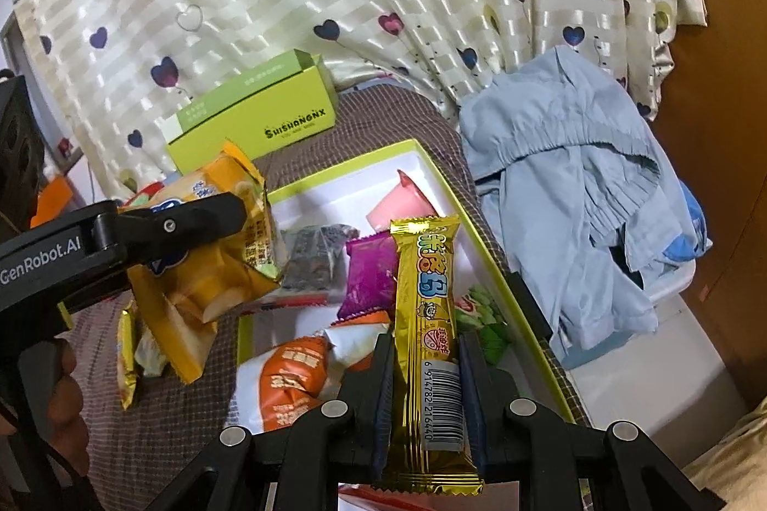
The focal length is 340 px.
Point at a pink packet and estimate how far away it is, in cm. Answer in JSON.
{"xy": [399, 206], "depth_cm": 22.4}
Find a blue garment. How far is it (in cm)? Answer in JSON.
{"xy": [580, 212], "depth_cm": 42.2}
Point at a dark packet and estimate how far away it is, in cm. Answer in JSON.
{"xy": [317, 256], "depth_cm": 20.5}
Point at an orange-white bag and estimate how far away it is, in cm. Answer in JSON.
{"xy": [289, 382], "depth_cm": 12.1}
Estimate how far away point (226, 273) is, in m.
0.128
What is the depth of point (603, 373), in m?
0.747
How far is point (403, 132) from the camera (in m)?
0.364
